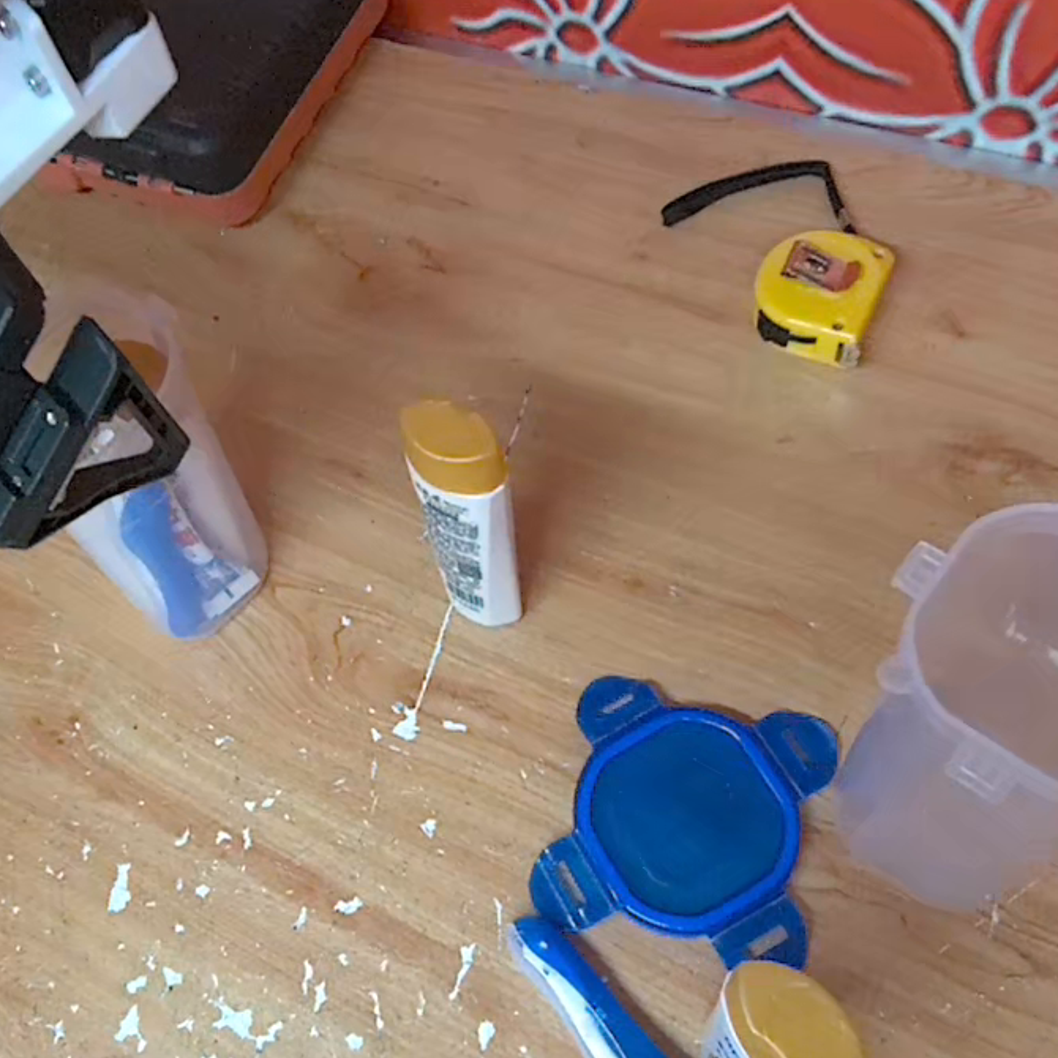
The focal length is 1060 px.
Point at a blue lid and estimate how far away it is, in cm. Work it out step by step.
Pixel: (678, 851)
Edges: (575, 800), (800, 845)
Span in pixels = sqrt((800 - 575)**2 + (845 - 800)**2) = 229 px
Actual span ~ 8.6 cm
Depth = focal length * actual span / span in pixels = 1060 * 8.6 / 229 = 39.8 cm
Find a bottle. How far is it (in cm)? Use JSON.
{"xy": [446, 438], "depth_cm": 37.4}
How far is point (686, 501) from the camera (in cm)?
48.0
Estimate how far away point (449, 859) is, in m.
0.436
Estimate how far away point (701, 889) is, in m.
0.406
